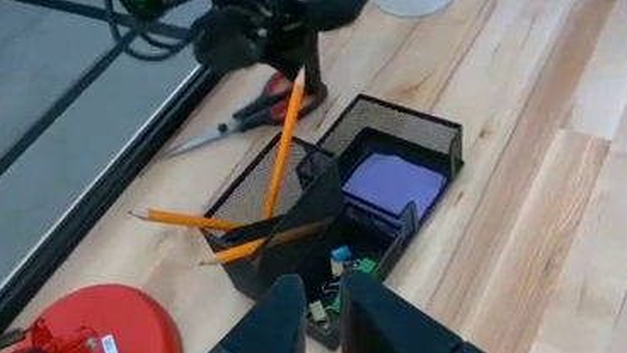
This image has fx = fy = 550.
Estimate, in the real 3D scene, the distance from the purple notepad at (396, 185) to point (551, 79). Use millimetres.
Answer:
approximately 197 millimetres
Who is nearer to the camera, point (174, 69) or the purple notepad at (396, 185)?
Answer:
the purple notepad at (396, 185)
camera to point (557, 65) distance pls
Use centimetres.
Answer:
approximately 56.5 centimetres
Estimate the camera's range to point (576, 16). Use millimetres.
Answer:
approximately 606 millimetres
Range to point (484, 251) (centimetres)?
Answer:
approximately 45.0 centimetres
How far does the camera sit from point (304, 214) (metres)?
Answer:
approximately 0.405 metres
